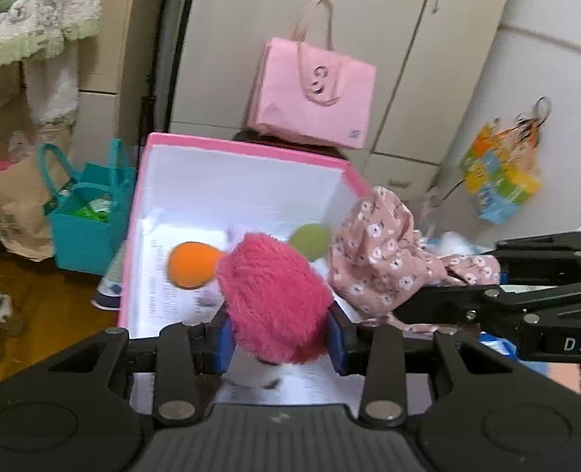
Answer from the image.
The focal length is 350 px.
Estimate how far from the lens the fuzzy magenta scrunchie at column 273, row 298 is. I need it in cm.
Looking through the camera, the fuzzy magenta scrunchie at column 273, row 298 is about 13.5 cm away.
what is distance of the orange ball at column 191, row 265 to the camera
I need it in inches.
Relative to the camera, the orange ball at column 191, row 265 sits at a depth of 11.4 in.
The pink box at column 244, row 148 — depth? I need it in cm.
In this image, the depth of the pink box at column 244, row 148 is roughly 32.6 cm.
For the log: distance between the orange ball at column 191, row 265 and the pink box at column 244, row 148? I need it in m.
distance from the orange ball at column 191, row 265 to the pink box at column 244, row 148 is roughly 0.120 m
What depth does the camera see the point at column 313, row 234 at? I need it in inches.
The camera is separated from the point at column 313, row 234 by 14.7 in.
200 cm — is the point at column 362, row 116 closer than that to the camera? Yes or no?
Yes
